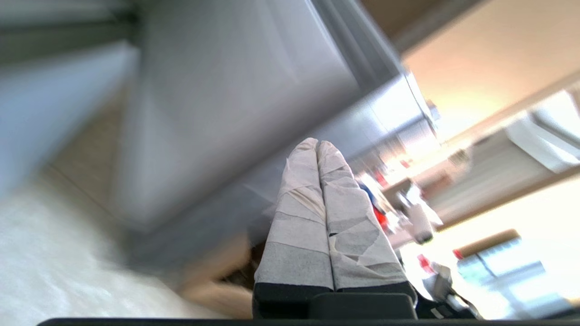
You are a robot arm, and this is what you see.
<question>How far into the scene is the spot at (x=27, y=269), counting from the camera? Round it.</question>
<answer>37 inches</answer>
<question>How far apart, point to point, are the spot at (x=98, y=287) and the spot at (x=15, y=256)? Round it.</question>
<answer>10 inches</answer>
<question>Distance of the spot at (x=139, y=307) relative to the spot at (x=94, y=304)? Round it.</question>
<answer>6 inches</answer>
